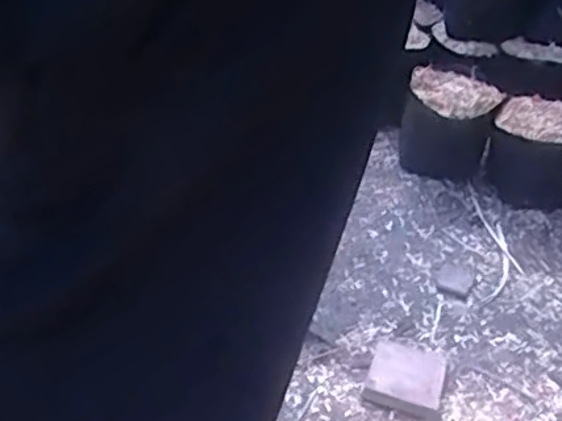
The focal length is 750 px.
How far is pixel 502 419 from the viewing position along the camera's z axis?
0.578m

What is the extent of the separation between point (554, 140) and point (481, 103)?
86 mm

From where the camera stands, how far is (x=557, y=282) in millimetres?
722

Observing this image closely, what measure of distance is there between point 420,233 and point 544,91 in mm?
226

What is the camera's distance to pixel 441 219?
783mm

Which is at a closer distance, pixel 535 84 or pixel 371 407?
pixel 371 407

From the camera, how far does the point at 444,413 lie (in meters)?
0.574

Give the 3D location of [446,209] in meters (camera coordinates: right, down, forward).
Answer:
(0.177, -0.001, 0.800)

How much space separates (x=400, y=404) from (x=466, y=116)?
0.346 metres

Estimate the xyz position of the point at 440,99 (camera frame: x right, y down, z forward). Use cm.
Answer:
(16.9, -11.8, 79.8)

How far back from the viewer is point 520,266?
73.3 centimetres

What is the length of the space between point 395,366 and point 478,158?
0.317 metres

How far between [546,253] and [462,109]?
17.1 centimetres

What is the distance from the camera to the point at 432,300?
67.7 centimetres

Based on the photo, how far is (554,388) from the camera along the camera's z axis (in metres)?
0.608

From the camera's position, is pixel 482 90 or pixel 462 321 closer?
pixel 462 321

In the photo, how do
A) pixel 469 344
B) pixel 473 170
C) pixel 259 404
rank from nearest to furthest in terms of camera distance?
1. pixel 259 404
2. pixel 469 344
3. pixel 473 170

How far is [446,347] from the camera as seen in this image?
0.637 metres

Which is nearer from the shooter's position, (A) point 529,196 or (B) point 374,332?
(B) point 374,332

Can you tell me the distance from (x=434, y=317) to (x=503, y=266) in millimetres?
111

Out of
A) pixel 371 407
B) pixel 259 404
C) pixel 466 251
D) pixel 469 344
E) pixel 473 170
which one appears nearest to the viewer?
pixel 259 404

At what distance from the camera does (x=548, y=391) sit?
606mm

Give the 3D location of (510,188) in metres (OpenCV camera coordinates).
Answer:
(0.245, -0.023, 0.804)
